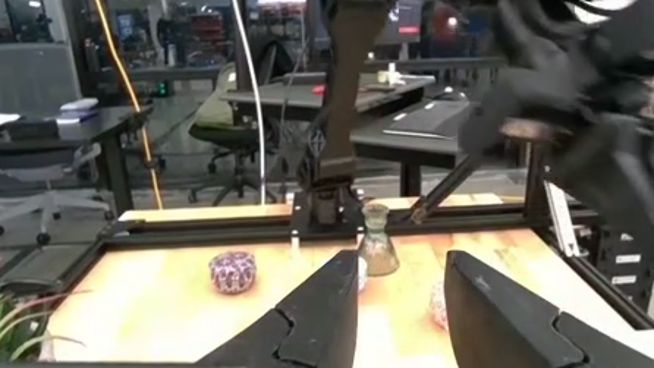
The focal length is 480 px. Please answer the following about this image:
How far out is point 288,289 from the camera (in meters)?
0.665

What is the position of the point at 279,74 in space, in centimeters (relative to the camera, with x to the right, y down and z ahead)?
(-29.1, -68.5, 299.4)

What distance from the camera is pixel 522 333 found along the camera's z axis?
2.57 inches

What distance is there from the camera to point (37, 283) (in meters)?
0.653

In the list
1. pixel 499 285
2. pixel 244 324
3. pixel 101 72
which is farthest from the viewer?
pixel 101 72

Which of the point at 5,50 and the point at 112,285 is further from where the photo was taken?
the point at 5,50

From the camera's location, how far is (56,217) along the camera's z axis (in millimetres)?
3079

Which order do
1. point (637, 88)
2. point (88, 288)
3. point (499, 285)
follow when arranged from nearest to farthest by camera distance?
1. point (499, 285)
2. point (637, 88)
3. point (88, 288)

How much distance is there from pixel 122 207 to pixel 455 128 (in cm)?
171.8

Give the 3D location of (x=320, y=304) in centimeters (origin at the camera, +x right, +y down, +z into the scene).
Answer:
(-0.1, 1.9, 7.6)

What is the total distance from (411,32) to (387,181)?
3.677 feet

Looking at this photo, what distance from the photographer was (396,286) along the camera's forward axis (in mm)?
658

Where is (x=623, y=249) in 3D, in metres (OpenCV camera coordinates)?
(0.539, 0.120, 0.822)

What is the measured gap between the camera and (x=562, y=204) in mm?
744

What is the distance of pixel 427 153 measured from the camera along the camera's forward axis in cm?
112.0

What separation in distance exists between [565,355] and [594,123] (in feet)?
0.867

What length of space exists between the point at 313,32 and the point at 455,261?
47.59 inches

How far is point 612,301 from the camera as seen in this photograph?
601 mm

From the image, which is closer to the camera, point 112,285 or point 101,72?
point 112,285

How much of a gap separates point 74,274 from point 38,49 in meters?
2.904

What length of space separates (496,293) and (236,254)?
624mm

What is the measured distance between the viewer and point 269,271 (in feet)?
2.357

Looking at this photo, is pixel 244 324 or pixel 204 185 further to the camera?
pixel 204 185
